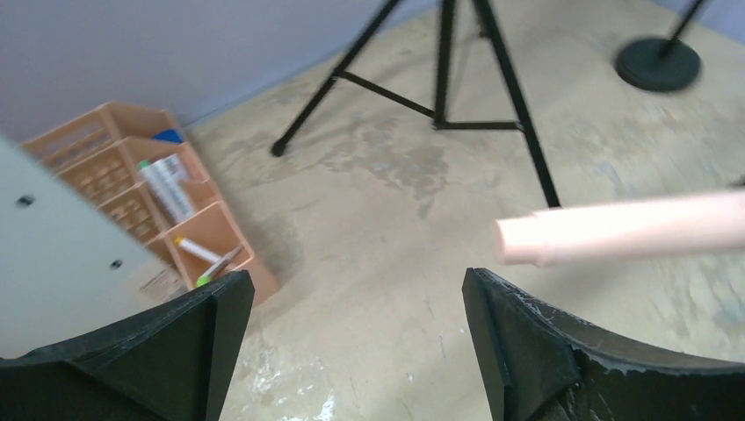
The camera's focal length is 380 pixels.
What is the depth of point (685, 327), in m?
0.375
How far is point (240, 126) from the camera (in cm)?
57.0
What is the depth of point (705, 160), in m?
0.471
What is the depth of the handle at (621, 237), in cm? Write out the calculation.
Real size ~ 2.9 cm
Edges: (618, 202), (623, 257)
Apparent size = sqrt((623 - 618)**2 + (257 - 202)**2) = 55 px
Distance = focal length * real size / apparent size = 380 * 2.9 / 55 = 20.0 cm
